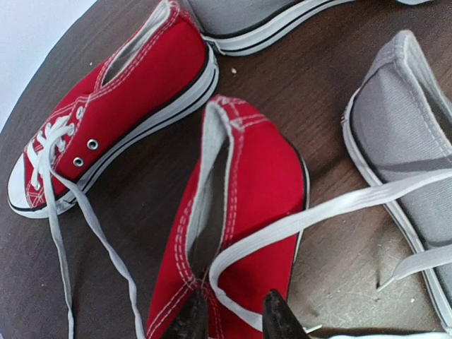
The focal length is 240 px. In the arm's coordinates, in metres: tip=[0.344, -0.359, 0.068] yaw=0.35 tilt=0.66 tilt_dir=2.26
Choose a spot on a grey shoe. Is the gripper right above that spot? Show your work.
Grey shoe: pixel (397, 119)
Spot straight below the gripper: (242, 291)
Offset right in the image ≈ 0.075 m
Offset up in the image ≈ 0.077 m
Image right, in the arm's axes = (cos(yaw), sin(yaw)) = (cos(0.35), sin(0.35)) = (0.939, 0.343)
Image up, in the arm's axes = (-sin(yaw), cos(yaw)) = (-0.343, 0.939)
Move = offset right × image right + offset up × image up = 0.075 × (0.939, 0.343) + 0.077 × (-0.343, 0.939) = (0.044, 0.098) m
Target = tip + move = (0.344, -0.359) + (0.044, 0.098) = (0.388, -0.261) m
Length of the move = √(0.044² + 0.098²) = 0.107 m
Lined up (within 0.02 m)? 0.107 ≥ 0.02, so no
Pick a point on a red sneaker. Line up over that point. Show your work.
Red sneaker: pixel (248, 181)
Spot straight below the gripper: (242, 291)
Offset right in the image ≈ 0.005 m
Offset up in the image ≈ 0.051 m
Image right, in the arm's axes = (cos(yaw), sin(yaw)) = (cos(0.35), sin(0.35)) = (0.939, 0.343)
Image up, in the arm's axes = (-sin(yaw), cos(yaw)) = (-0.343, 0.939)
Move = offset right × image right + offset up × image up = 0.005 × (0.939, 0.343) + 0.051 × (-0.343, 0.939) = (-0.013, 0.050) m
Target = tip + move = (0.344, -0.359) + (-0.013, 0.050) = (0.331, -0.309) m
Length of the move = √((-0.013)² + 0.050²) = 0.052 m
Lined up before the move (within 0.02 m)? 0.052 ≥ 0.02, so no
